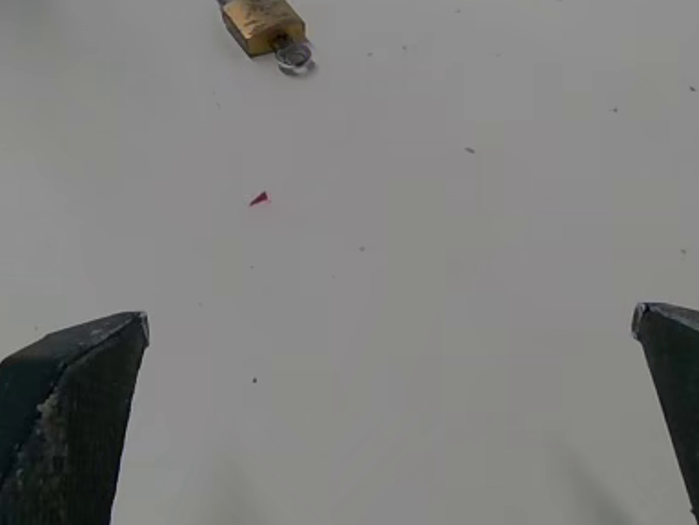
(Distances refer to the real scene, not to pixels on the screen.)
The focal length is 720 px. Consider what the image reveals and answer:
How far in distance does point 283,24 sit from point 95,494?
197 millimetres

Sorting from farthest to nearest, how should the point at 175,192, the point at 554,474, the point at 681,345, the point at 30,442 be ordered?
1. the point at 175,192
2. the point at 554,474
3. the point at 681,345
4. the point at 30,442

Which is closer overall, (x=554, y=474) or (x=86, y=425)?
(x=86, y=425)

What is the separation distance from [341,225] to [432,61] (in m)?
0.079

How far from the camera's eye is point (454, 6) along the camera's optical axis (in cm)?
26.4

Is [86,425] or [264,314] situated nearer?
[86,425]

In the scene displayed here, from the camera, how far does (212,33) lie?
24.9cm

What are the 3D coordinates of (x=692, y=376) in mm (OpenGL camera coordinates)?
(42, -14, -88)

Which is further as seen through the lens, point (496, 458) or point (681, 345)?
point (496, 458)

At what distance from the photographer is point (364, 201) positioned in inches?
8.10

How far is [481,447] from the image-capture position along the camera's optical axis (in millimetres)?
153

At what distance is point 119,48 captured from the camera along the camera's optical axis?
0.240 m

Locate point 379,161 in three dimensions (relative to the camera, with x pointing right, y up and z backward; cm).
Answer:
(0.9, 3.0, -21.5)

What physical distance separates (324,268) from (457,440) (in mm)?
58

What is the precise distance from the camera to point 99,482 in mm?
82

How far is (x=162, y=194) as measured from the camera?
0.202 metres

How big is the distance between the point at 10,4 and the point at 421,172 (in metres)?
0.164

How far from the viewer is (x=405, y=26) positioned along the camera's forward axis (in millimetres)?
255

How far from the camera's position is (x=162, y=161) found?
0.210 meters

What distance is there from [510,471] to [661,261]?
0.268 feet

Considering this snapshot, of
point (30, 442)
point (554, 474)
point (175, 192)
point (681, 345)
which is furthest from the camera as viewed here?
point (175, 192)

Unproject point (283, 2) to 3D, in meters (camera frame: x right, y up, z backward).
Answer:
(-0.023, 0.091, -0.251)

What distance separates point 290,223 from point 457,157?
56 millimetres
